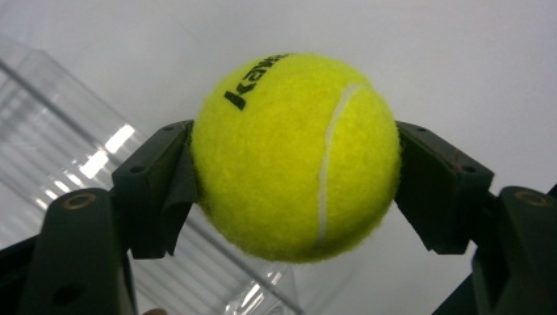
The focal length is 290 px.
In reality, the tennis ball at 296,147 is fifty-nine millimetres wide.
